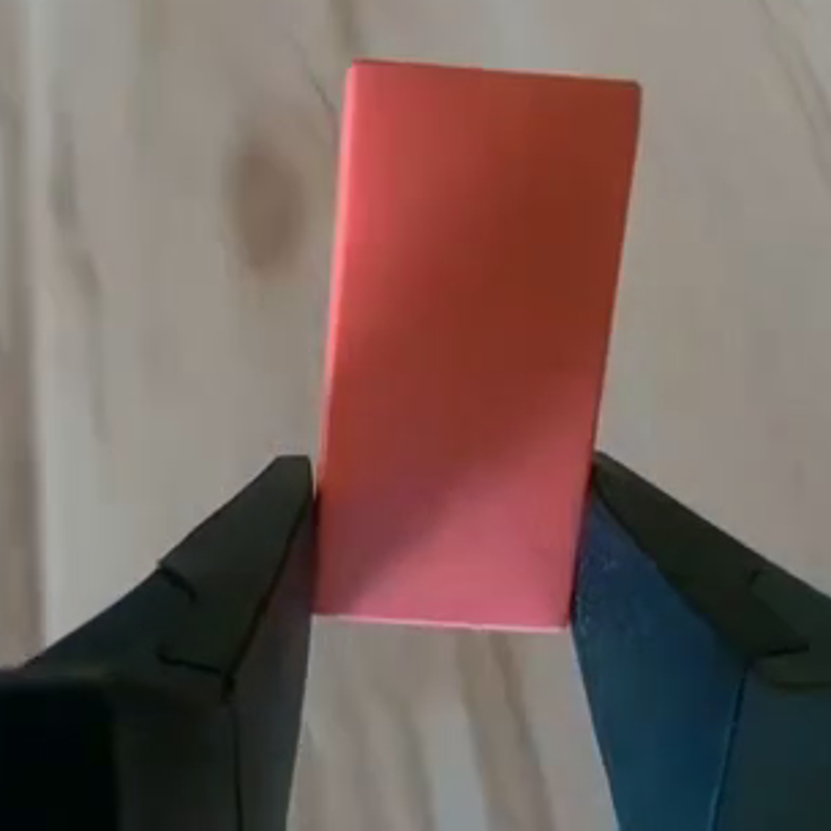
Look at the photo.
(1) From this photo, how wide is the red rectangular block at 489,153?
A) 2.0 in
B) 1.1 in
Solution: B)
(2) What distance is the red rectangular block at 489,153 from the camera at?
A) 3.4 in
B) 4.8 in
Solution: A)
